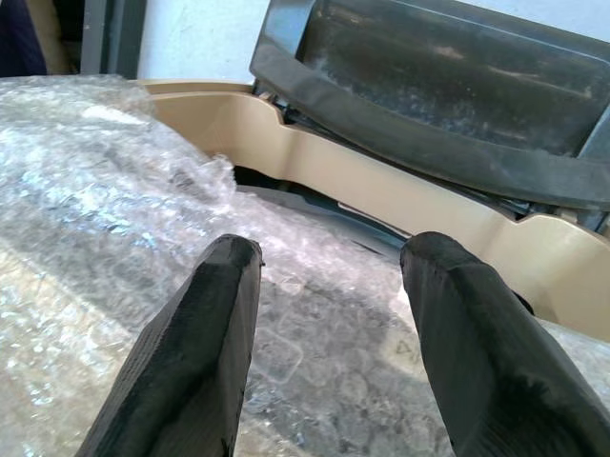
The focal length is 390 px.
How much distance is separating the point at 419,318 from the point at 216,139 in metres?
0.40

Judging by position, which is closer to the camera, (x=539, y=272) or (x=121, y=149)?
(x=121, y=149)

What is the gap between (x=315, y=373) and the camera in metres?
0.11

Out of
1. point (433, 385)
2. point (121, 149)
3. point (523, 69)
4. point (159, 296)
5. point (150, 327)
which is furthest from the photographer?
point (523, 69)

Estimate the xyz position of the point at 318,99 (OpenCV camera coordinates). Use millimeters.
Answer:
(16, -158, 491)

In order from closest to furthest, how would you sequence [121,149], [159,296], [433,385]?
[433,385] → [159,296] → [121,149]

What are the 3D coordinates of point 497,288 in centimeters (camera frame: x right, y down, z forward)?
(3.4, 1.2, 6.9)

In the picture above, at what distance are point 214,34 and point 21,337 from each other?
72.6 centimetres

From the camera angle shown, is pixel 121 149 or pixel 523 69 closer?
pixel 121 149

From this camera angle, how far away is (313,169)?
0.51m

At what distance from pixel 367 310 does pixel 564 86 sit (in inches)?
16.31

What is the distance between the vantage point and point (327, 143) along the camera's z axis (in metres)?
0.50

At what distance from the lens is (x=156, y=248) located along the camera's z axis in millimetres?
137

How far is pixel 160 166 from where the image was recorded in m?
0.17

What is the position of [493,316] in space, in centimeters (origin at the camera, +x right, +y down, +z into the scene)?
(3.0, 1.5, 6.2)

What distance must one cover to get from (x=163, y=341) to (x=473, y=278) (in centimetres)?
5.5

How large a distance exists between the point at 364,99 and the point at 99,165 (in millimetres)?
374

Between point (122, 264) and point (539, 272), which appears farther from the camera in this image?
point (539, 272)

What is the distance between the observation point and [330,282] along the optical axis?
0.439 ft

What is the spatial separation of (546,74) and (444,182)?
0.496 ft

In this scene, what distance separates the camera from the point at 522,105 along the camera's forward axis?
16.91 inches

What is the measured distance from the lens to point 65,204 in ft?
0.47

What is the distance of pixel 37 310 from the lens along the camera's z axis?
12.2 centimetres
